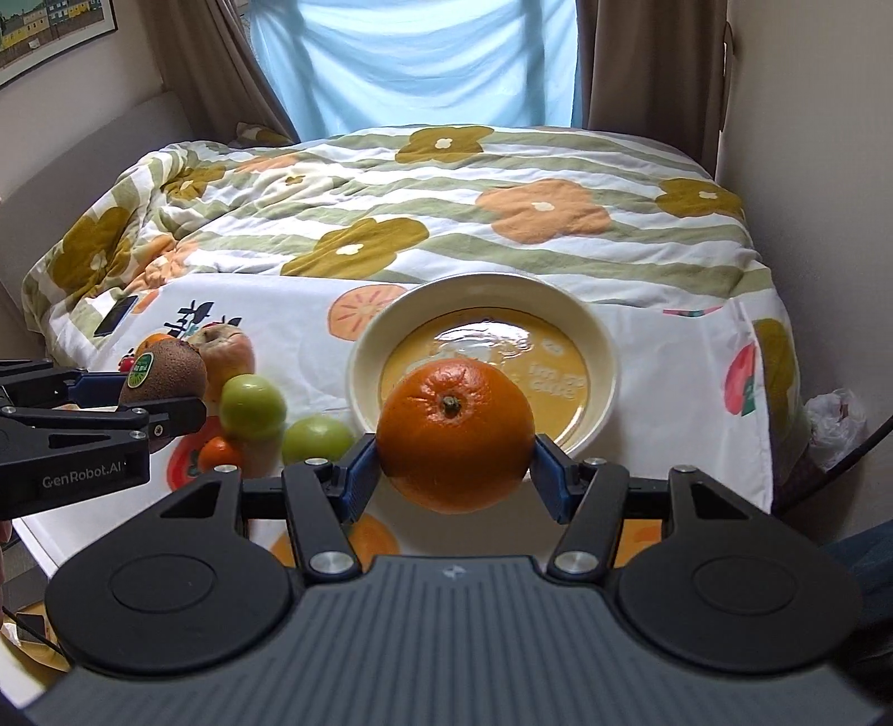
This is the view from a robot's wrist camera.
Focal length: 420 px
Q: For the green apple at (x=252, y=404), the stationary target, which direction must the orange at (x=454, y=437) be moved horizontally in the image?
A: Left.
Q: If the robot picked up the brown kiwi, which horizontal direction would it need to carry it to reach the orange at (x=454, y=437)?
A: Right.
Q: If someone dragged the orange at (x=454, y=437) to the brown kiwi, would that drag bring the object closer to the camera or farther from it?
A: Farther.
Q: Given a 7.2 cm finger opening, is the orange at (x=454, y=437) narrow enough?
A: Yes.
